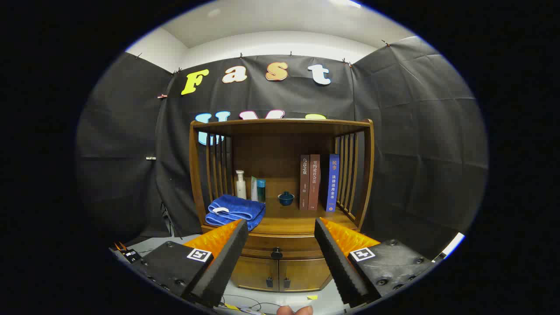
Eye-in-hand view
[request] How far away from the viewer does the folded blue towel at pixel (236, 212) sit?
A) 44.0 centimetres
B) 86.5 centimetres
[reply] A)
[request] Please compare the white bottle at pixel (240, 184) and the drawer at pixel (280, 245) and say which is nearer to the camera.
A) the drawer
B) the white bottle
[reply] A)
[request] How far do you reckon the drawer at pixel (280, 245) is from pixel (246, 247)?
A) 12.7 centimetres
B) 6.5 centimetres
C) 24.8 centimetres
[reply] A)
